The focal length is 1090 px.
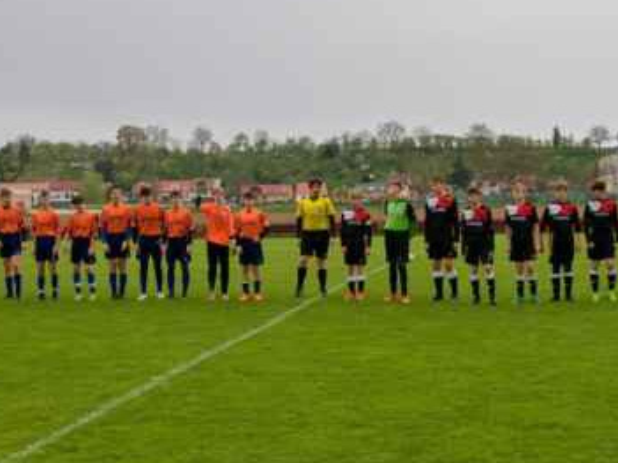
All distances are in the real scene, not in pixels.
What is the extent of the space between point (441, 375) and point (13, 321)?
322 inches

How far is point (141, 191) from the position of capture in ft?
62.0

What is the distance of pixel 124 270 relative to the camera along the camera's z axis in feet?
65.1

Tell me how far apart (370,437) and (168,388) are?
2907 millimetres

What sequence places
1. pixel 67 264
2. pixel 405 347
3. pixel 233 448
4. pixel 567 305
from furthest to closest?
1. pixel 67 264
2. pixel 567 305
3. pixel 405 347
4. pixel 233 448

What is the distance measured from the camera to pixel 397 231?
18309 mm

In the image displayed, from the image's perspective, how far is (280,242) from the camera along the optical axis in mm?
48122

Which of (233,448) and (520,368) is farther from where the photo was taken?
(520,368)

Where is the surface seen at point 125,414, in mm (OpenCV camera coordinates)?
(-1496, 1499, 9020)

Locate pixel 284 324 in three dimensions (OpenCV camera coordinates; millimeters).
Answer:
(-343, 1306, 15323)

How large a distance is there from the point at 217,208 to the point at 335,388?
9.45 meters

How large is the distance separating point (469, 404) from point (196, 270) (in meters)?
19.9

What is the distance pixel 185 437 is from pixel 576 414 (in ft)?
10.0

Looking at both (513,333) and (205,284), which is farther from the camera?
(205,284)

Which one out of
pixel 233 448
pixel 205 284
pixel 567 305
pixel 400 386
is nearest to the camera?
pixel 233 448

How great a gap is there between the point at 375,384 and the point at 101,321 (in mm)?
7067

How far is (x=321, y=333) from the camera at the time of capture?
46.4 feet

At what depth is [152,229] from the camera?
64.0 feet

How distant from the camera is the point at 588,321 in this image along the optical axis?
14999 millimetres

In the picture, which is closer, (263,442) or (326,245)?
(263,442)

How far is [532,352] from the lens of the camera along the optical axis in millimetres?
11988

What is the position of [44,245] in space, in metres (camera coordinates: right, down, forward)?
(-4.76, 0.26, 19.98)

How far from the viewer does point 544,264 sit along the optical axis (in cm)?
2884
